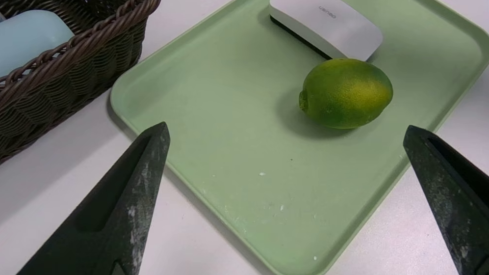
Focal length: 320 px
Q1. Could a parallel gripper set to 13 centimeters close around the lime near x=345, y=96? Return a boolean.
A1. true

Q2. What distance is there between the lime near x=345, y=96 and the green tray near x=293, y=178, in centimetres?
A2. About 8.8 centimeters.

